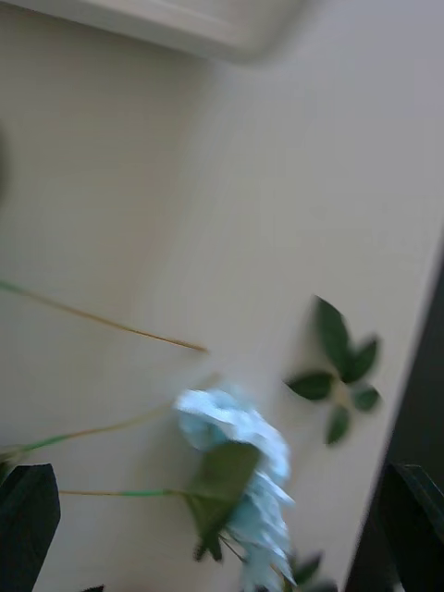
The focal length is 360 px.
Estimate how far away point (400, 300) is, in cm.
37.2
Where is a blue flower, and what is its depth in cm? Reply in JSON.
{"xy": [258, 523], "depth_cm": 27.4}
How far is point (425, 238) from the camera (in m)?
0.36
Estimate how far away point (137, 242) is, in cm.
28.9
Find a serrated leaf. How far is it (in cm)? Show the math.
Position in the image: (307, 385)
Opposite edges: (310, 372), (310, 400)
Size in the image = 400 - 372 = 28 px
True size ~ 2.8 cm
Distance from the camera = focal length * true size / size in the image = 360 * 2.8 / 28 = 36.0 cm
